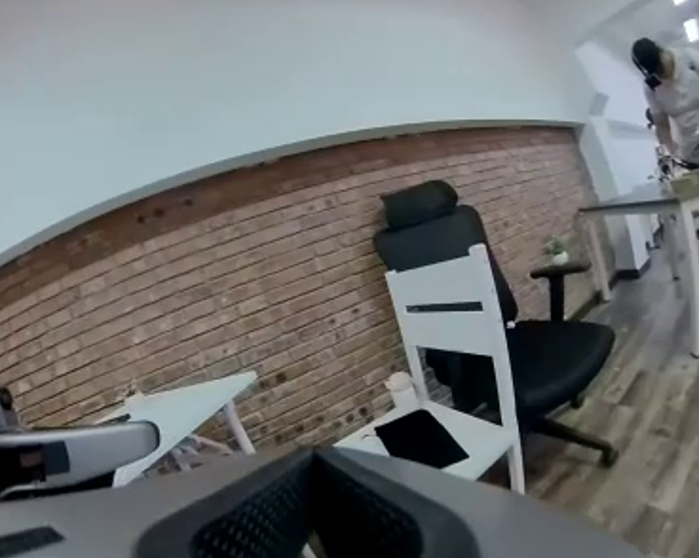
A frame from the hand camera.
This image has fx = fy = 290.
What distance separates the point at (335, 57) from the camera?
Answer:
Close to 112.0 cm.
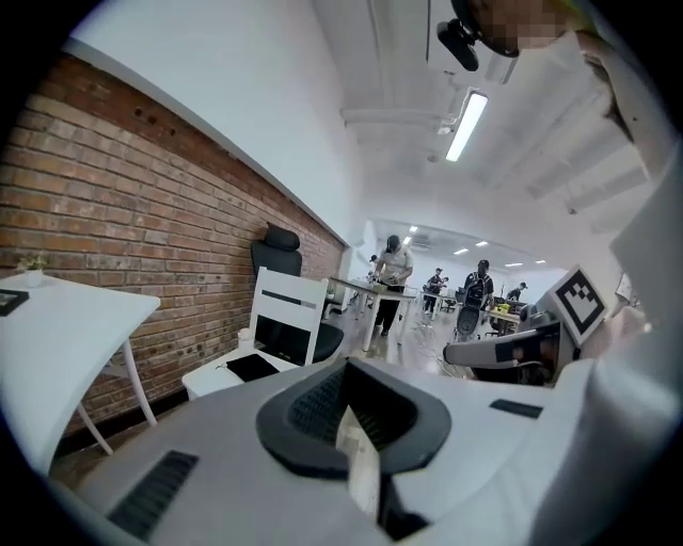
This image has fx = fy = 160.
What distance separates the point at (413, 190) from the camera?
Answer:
Close to 292.4 cm.
